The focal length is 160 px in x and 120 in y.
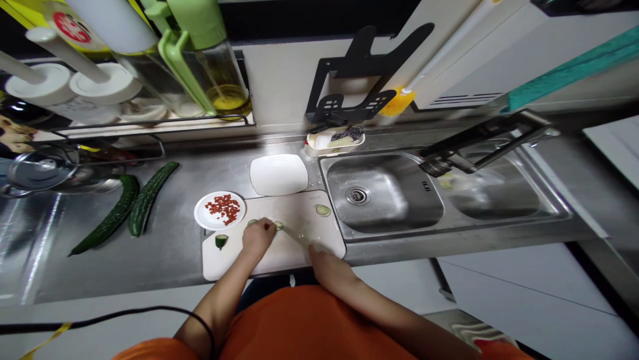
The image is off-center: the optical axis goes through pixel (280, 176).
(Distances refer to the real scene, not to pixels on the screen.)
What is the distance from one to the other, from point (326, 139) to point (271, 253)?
476mm

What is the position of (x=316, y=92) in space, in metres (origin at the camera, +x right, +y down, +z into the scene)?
(0.082, -0.257, 0.364)

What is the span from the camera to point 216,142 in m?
0.58

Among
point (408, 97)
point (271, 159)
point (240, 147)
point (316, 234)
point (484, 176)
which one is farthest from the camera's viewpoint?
point (484, 176)

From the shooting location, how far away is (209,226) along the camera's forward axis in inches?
17.68

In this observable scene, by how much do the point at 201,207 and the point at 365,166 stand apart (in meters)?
0.67

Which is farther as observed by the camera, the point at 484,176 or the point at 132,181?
the point at 484,176

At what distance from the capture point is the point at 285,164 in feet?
1.69

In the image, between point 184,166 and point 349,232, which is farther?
point 184,166

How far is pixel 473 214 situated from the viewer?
634mm

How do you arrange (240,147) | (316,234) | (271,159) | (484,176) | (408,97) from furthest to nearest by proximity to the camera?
(484,176)
(240,147)
(271,159)
(316,234)
(408,97)

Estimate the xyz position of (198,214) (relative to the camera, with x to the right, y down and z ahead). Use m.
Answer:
(-0.240, 0.146, 0.461)

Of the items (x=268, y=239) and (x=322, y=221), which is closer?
(x=268, y=239)

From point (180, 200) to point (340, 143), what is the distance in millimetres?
560

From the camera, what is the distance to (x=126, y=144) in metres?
0.51

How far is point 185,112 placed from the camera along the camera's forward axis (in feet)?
0.95

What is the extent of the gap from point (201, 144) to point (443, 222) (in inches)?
35.01

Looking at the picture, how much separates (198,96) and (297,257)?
0.51 meters

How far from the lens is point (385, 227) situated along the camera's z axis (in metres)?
0.65

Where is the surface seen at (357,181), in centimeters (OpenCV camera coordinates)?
(35.4, 3.0, 73.1)

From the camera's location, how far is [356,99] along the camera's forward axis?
1.362 feet

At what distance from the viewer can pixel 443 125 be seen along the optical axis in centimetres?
58.6

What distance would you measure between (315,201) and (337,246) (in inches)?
6.71
